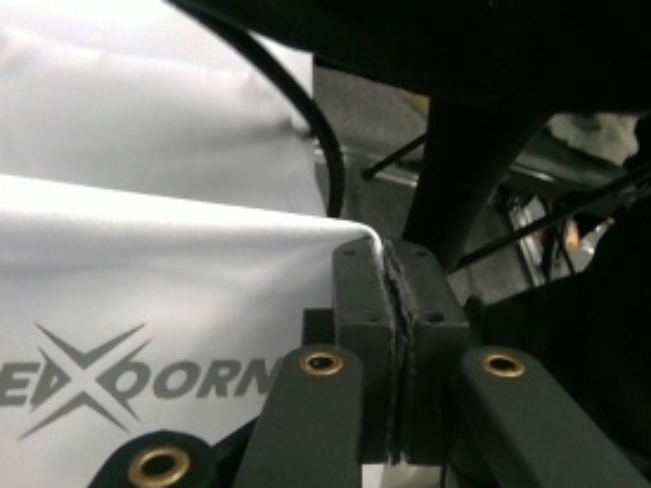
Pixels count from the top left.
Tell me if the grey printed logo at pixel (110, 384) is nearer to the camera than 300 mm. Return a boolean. true
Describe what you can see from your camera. My dark gripper jaws are closed on the edge of a white sheet of material that fills much of the left side and has grey printing on it. Behind it are a black cable, dark poles or supports and a cluttered, dim background. Brass-coloured rings are visible at the joints of my gripper.
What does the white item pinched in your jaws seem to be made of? Smooth fabric, it seems
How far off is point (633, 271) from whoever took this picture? Point (633, 271) is at a depth of 307 mm.
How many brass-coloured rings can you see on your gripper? Three
